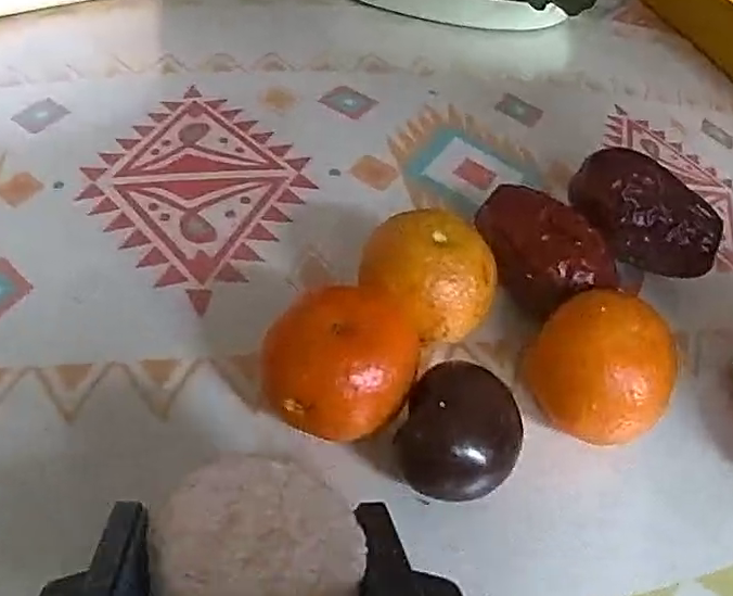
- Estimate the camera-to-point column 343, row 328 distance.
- 13.0 cm
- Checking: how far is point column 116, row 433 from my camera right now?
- 13.6 cm
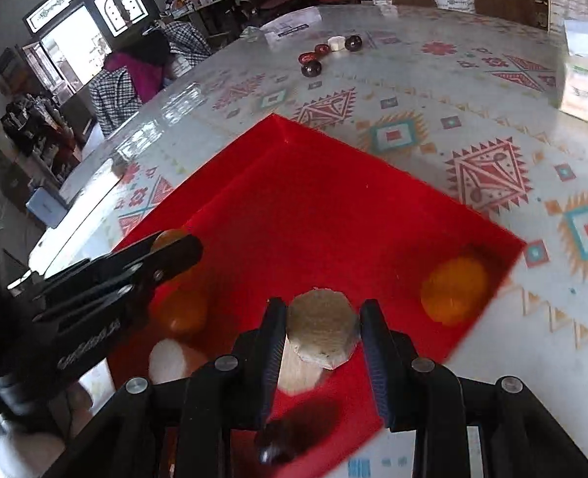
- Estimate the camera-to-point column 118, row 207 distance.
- 34.6 cm
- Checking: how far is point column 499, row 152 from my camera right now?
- 19.2 cm
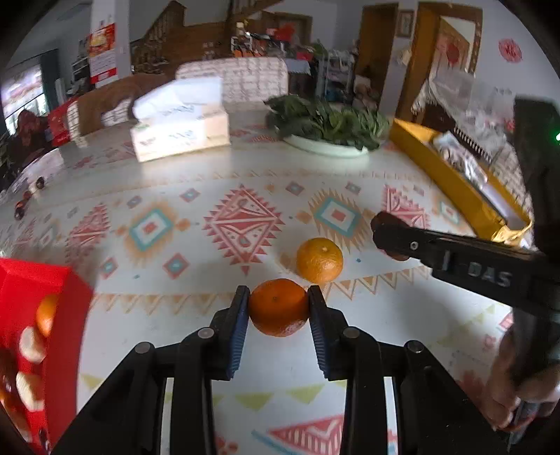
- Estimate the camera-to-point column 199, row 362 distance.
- 6.2 cm
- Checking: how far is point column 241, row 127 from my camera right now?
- 34.1 cm
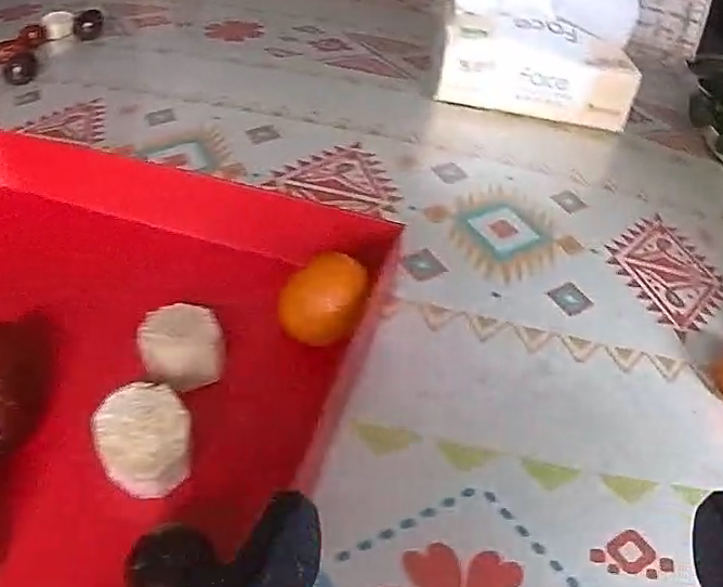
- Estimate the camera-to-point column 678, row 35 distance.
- 85.0 cm
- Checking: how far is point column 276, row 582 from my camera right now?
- 10.0 cm
